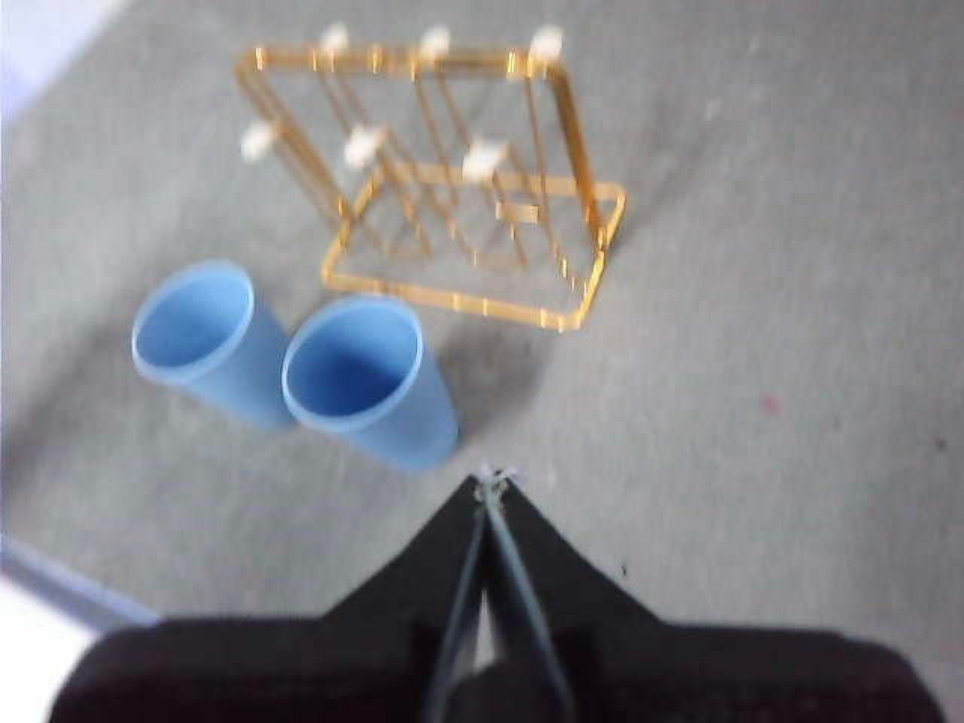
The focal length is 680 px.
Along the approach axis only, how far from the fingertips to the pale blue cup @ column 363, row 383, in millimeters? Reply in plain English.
The axial distance from the jaws to the pale blue cup @ column 363, row 383 is 294 mm.

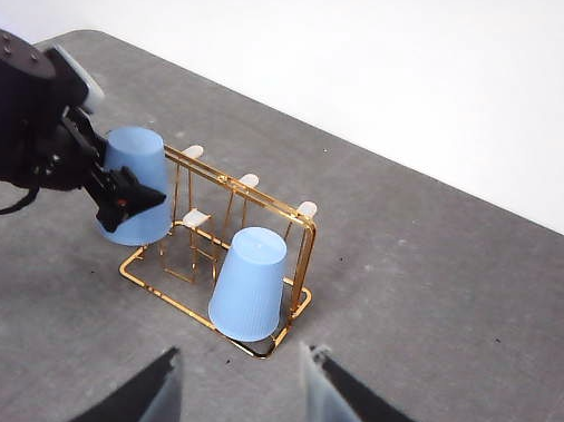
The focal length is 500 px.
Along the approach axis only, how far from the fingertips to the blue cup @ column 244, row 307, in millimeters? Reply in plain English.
The axial distance from the jaws to the blue cup @ column 244, row 307 is 350 mm.

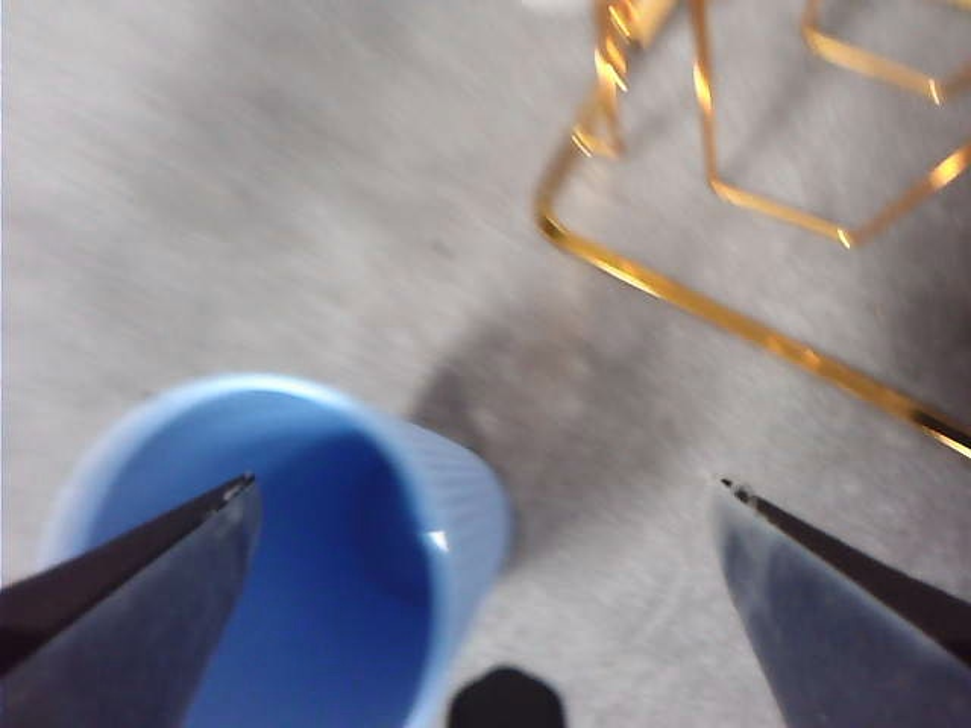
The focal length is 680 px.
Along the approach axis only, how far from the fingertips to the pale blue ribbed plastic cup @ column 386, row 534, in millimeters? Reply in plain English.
The axial distance from the jaws to the pale blue ribbed plastic cup @ column 386, row 534 is 73 mm.

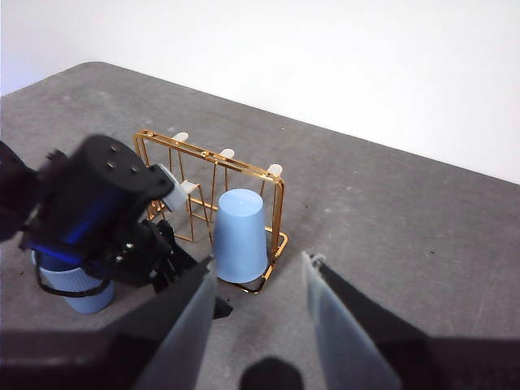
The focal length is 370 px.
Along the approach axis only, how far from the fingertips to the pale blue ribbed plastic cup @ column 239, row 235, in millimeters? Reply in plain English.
The axial distance from the jaws to the pale blue ribbed plastic cup @ column 239, row 235 is 283 mm.

